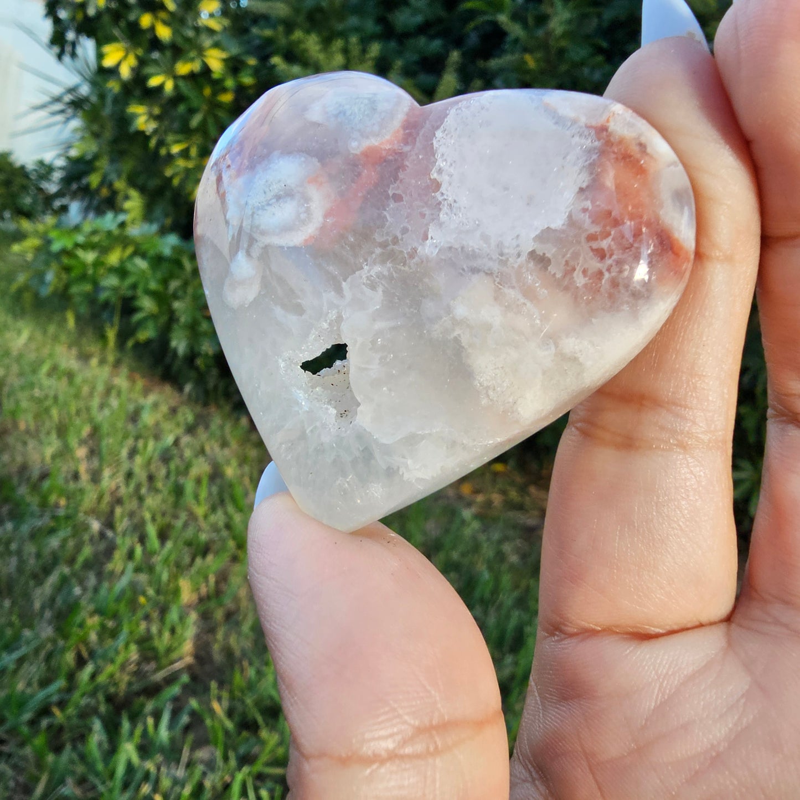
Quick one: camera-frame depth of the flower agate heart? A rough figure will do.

0.11m

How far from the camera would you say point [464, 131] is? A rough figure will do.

0.11m

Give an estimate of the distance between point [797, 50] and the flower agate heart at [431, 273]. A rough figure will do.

0.05m

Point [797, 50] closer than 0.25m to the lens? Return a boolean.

True

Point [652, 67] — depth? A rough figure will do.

0.12m

